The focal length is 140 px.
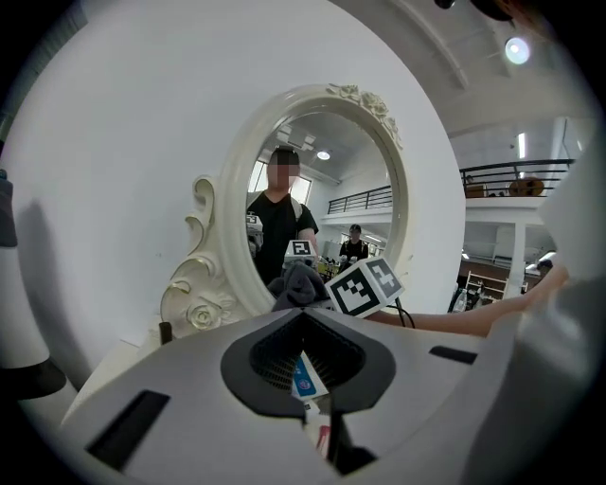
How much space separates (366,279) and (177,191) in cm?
30.3

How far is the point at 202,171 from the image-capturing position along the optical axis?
188 millimetres

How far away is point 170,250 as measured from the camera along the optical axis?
0.595ft

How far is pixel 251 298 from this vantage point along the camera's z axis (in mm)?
232

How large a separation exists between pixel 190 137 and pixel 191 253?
19.4cm

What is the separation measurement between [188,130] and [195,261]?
0.735ft

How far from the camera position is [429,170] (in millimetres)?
463

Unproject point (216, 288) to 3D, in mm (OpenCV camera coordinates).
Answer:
(-145, 81, 215)

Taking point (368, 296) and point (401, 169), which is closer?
point (368, 296)

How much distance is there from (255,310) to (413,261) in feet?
1.705

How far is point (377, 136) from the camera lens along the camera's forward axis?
0.373 meters

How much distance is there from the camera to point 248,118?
202 millimetres

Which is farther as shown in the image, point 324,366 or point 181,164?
point 181,164

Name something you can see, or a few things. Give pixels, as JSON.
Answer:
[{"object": "mirror", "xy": [321, 189]}, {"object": "cloth", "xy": [299, 284]}]

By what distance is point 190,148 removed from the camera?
0.175 m

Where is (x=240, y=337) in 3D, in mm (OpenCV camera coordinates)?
(-33, 52, 65)

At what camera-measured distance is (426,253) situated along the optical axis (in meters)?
0.479
